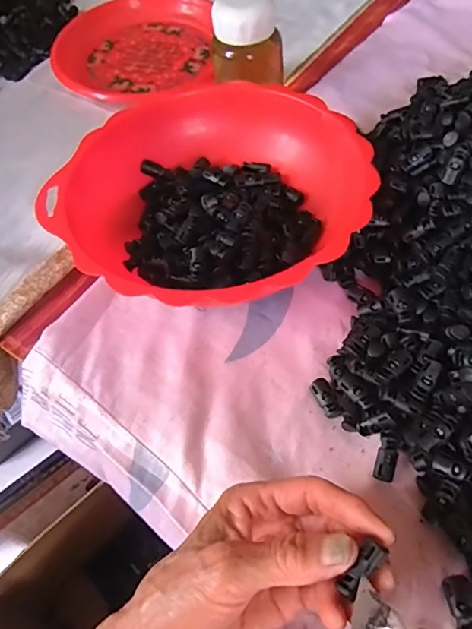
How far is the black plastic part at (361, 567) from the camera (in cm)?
20.9
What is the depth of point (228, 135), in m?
0.375
